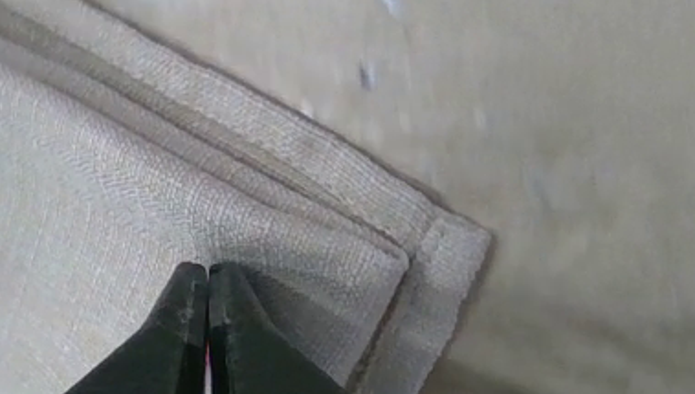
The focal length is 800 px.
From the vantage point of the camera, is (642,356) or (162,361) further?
(642,356)

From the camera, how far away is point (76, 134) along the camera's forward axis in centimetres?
15.6

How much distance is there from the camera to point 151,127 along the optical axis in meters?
0.154

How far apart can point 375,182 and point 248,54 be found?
0.111 ft

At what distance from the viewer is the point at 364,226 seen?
142 millimetres

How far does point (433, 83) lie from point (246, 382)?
0.067 meters

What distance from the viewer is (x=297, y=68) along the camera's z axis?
0.144 m

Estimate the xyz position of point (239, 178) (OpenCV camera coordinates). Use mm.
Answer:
(-20, -3, 148)

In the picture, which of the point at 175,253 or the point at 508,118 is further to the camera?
the point at 175,253

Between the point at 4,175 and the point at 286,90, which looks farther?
the point at 4,175

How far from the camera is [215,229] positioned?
0.485ft

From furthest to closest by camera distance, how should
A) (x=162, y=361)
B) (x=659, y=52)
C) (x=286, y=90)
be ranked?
(x=286, y=90)
(x=659, y=52)
(x=162, y=361)

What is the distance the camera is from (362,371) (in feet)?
0.476

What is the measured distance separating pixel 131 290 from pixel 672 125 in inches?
4.02

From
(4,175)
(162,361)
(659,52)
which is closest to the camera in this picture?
(162,361)

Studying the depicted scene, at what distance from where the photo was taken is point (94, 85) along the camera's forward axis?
0.158m

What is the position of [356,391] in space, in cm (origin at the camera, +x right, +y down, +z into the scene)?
(0.1, 3.5, 14.6)

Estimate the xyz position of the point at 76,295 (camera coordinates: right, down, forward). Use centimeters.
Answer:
(-5.9, 2.2, 16.6)

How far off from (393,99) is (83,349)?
8.7 centimetres

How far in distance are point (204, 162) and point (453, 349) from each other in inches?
2.22

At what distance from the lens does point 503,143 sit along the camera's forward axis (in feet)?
0.438

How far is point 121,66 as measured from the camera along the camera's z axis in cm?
15.7

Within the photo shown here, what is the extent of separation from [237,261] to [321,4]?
0.161 feet
